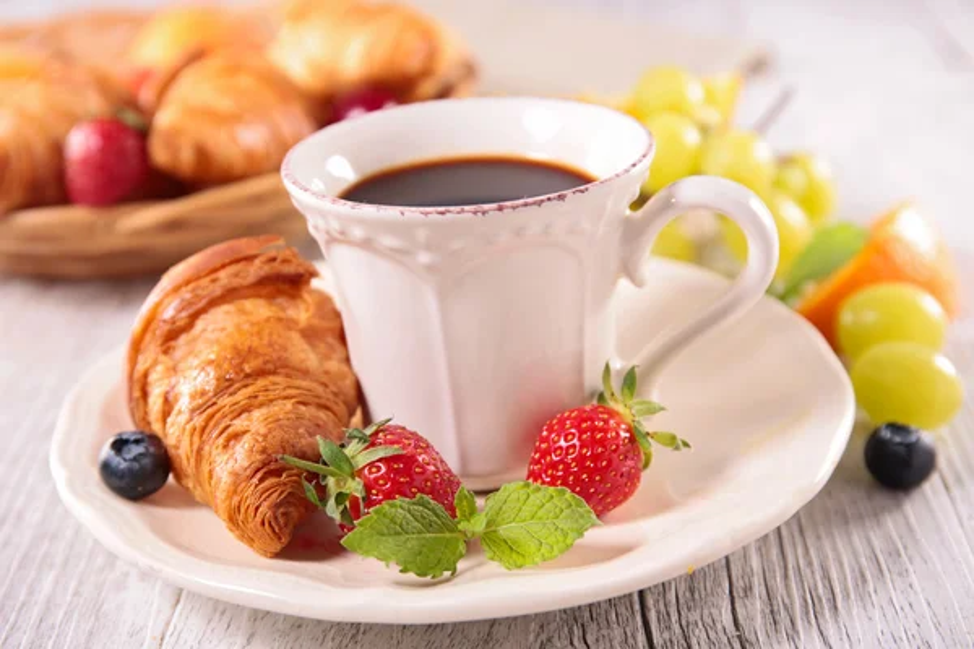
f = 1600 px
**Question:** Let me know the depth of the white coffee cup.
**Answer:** roughly 14.2 inches

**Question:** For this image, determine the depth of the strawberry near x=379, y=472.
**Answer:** roughly 13.6 inches

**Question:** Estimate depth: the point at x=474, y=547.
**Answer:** roughly 13.8 inches

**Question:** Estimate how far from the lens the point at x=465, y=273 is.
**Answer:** roughly 14.1 inches

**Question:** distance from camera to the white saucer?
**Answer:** roughly 13.8 inches

